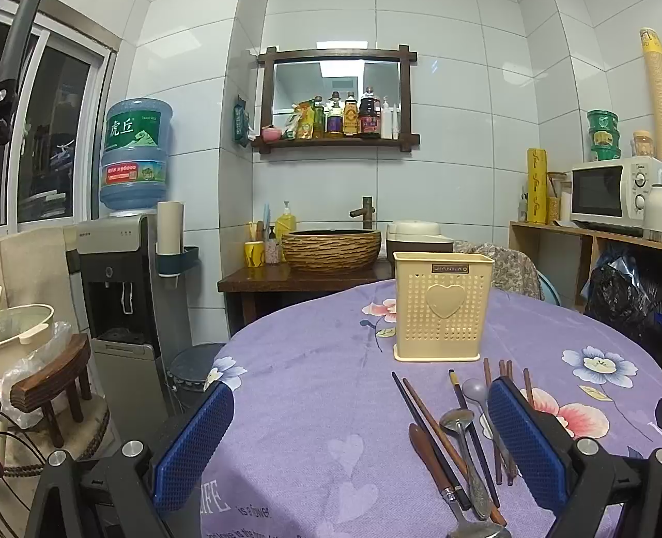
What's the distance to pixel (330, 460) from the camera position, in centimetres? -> 25
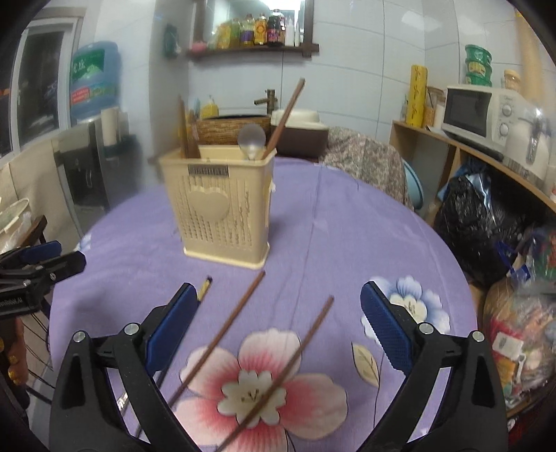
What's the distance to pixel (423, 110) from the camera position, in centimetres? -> 82
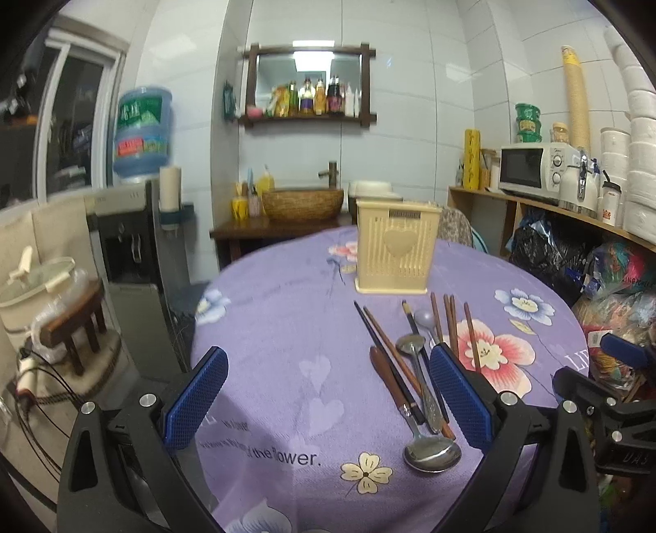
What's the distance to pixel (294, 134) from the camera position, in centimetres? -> 125
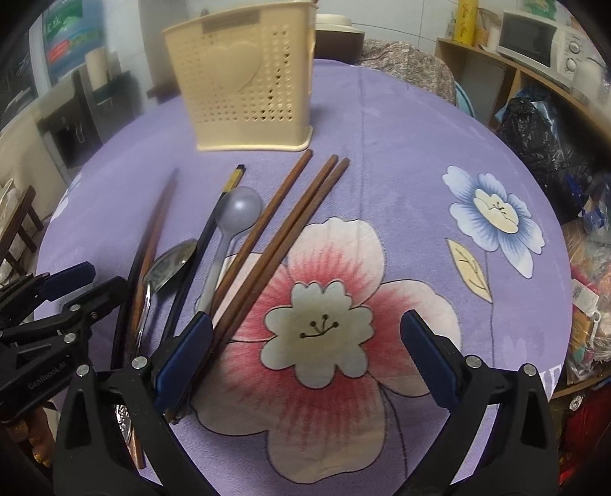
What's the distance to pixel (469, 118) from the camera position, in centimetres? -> 33
